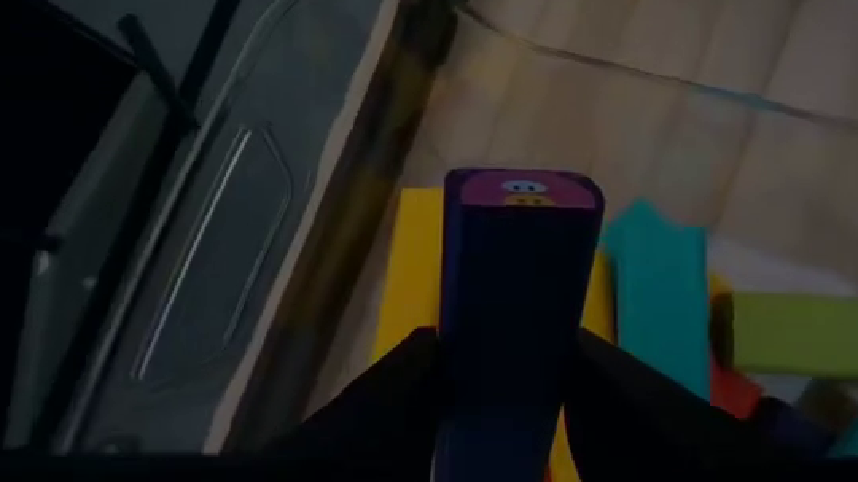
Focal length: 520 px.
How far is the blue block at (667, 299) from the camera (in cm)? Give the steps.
Actual span ≈ 2.5 cm
Endpoints: (617, 303), (707, 297)
Span in the image = √((707 - 617)² + (303 - 297)²) = 90 px
Depth = focal length × actual span / span in the image = 520 × 2.5 / 90 = 14.4 cm
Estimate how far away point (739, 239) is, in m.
0.18
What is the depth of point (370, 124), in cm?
21.1
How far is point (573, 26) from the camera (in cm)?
21.3
